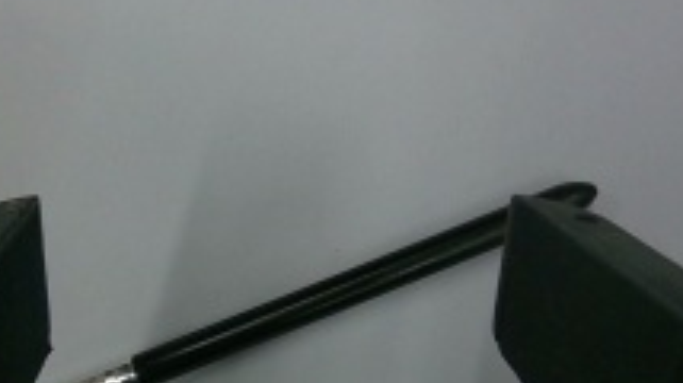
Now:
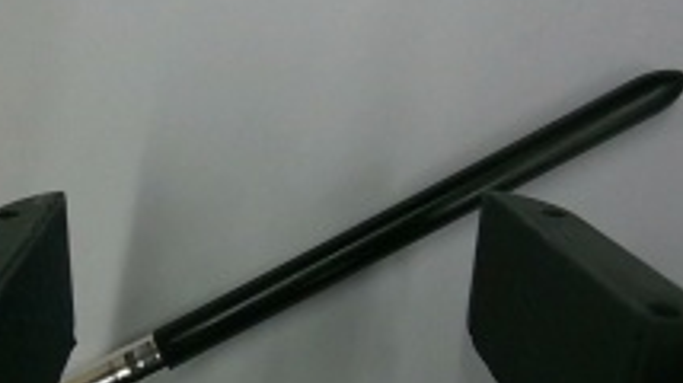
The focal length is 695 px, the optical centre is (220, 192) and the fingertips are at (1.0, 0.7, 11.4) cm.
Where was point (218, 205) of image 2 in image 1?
[203, 252]
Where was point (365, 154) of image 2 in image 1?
[328, 221]
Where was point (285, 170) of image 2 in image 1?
[263, 228]
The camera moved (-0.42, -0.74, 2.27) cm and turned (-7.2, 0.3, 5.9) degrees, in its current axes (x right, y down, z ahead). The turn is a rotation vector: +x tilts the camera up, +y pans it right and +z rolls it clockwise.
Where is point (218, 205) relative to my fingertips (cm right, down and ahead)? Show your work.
In image 1: (203, 252)
Lens distortion: small
With the camera's turn undone = (203, 252) rotated by (7.2, -0.3, -5.9) degrees = (201, 166)
Disparity in y = 166 − 205 = -39 px
Pixels from centre = 166 − 192 = -26 px
Depth = (focal length × move down − pixels from centre × move ahead) / disparity = (695 × (-0.74) − (-26) × 2.27) / (-39) = (-514.3 − (-59.02)) / (-39) = -455.28 / (-39) = 11.7 cm
Right of the camera = (x − centre x) × depth / focal length = (218 − 220) × 11.7 / 695 = 0.0 cm
Down from the camera = (y − centre y) × depth / focal length = (205 − 192) × 11.7 / 695 = 0.2 cm
From the fingertips = (right, down, depth) − fingertips = (0.0, 0.2, 11.7) − (1.0, 0.7, 11.4) = (-1.0, -0.5, 0.3) cm
Between the fingers? yes
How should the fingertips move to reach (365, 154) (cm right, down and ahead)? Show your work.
In image 1: (328, 221)
Lens distortion: small
With the camera's turn undone = (328, 221) rotated by (7.2, -0.3, -5.9) degrees = (323, 123)
Disparity in x = 323 − 365 = -42 px
Pixels from centre = 323 − 220 = 103 px
Depth = (focal length × move right − pixels from centre × move ahead) / disparity = (695 × (-0.42) − 103 × 2.27) / (-42) = (-291.9 − 233.81) / (-42) = -525.71 / (-42) = 12.5 cm
Right of the camera = (x − centre x) × depth / focal length = (365 − 220) × 12.5 / 695 = 2.6 cm
Down from the camera = (y − centre y) × depth / focal length = (154 − 192) × 12.5 / 695 = -0.7 cm
From the fingertips = (right, down, depth) − fingertips = (2.6, -0.7, 12.5) − (1.0, 0.7, 11.4) = (1.6, -1.4, 1.1) cm
Between the fingers? no
